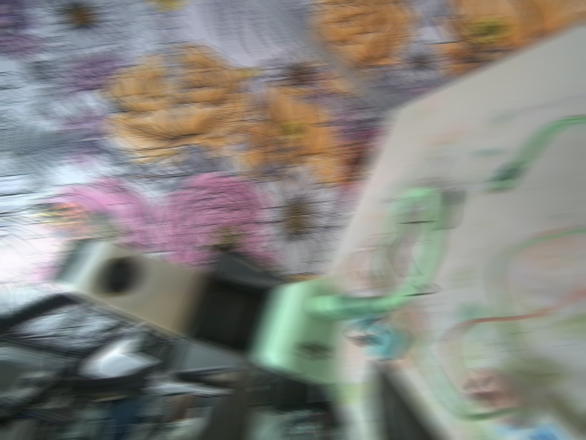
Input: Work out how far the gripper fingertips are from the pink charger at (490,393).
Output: 21.4cm
